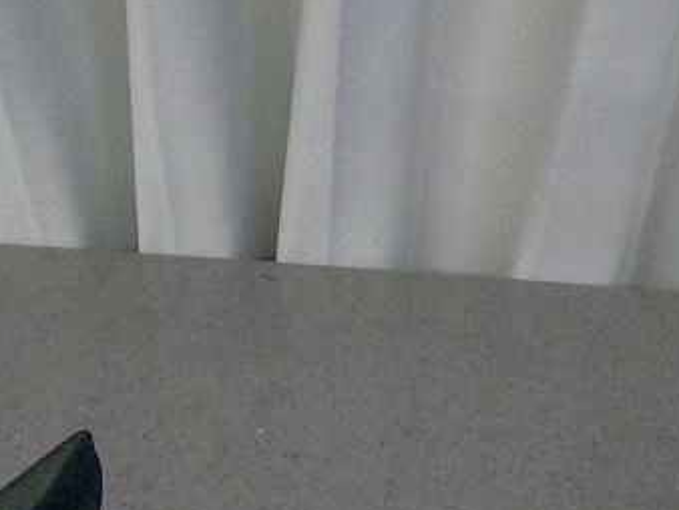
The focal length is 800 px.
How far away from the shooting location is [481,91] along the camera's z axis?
60.0cm

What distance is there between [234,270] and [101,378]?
16.7cm

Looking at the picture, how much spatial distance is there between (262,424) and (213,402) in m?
0.039

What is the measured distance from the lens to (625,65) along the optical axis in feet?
1.849

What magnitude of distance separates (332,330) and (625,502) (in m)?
0.241

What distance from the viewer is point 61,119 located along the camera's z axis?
0.648 meters

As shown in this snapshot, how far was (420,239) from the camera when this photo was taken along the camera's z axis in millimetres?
672

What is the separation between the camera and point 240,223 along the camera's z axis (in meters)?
0.676

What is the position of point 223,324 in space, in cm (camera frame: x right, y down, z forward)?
(-8.7, 5.3, 60.2)

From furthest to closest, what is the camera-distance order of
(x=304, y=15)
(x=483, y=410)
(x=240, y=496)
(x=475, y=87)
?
(x=475, y=87) → (x=304, y=15) → (x=483, y=410) → (x=240, y=496)

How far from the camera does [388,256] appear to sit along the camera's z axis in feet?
2.205

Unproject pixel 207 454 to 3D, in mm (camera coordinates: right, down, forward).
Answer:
(-79, 120, 477)

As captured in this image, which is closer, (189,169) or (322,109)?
(322,109)

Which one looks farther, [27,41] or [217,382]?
[27,41]

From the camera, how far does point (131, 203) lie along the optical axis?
70.5cm

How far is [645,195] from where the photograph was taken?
62.0cm

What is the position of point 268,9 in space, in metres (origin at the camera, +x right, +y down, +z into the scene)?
(-0.053, -0.181, 0.601)

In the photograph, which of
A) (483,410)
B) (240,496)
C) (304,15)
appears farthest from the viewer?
(304,15)

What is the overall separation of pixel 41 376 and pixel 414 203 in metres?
0.310

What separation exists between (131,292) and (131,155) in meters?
0.120

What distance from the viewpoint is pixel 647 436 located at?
49.3cm

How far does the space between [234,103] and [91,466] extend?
542mm

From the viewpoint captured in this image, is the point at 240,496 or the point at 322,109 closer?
the point at 240,496
